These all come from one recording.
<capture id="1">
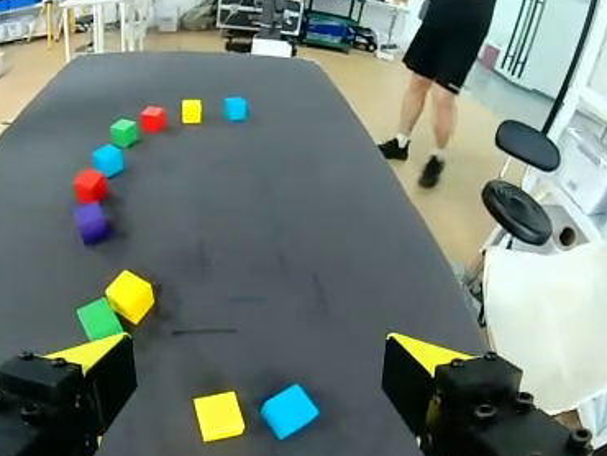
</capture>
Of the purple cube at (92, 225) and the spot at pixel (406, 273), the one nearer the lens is the purple cube at (92, 225).
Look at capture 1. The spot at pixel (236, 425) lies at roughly 8 inches from the camera.
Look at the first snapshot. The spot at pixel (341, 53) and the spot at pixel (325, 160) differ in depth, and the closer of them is the spot at pixel (325, 160).
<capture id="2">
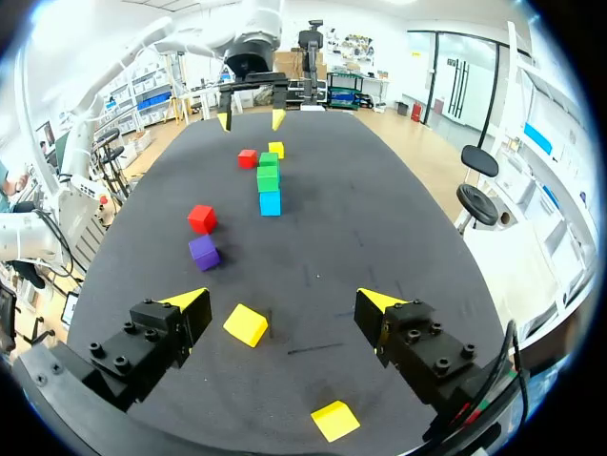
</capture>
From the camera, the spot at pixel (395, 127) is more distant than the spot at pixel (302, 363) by 110 inches.
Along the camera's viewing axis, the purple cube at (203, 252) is 9 inches out.
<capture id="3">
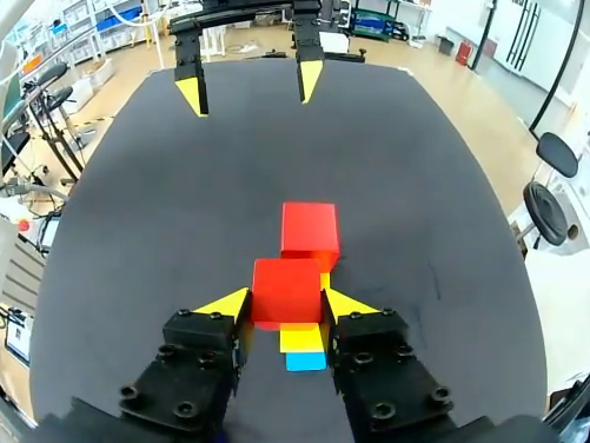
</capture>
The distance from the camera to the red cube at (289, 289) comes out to 4 inches.
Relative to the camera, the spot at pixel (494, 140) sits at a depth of 67 inches.
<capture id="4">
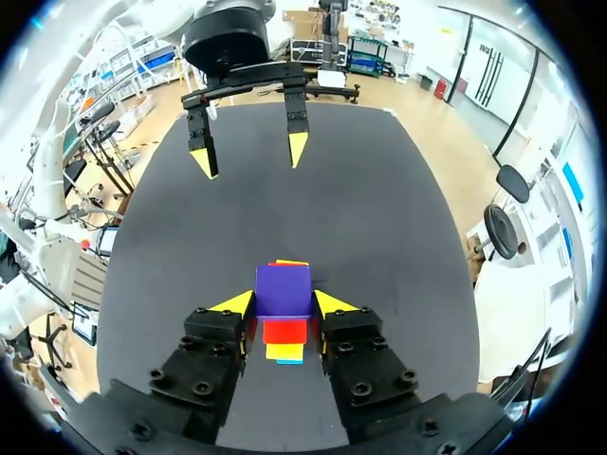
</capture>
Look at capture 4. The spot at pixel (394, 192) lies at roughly 13 inches from the camera.
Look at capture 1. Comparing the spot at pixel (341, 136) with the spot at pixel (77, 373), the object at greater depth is the spot at pixel (341, 136).
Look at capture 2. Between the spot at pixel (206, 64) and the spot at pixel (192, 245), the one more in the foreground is the spot at pixel (192, 245).
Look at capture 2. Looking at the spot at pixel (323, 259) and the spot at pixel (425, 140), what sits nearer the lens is the spot at pixel (323, 259).
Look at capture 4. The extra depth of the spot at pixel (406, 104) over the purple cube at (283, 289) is 83 inches.
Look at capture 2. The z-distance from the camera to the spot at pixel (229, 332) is 7 inches.
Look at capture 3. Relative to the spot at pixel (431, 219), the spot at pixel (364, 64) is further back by 9 inches.
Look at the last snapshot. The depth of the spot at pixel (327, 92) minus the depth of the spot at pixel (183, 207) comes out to 63 inches.
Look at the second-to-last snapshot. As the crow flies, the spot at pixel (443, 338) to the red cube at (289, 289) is 8 inches.
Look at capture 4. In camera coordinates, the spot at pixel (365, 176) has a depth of 14 inches.
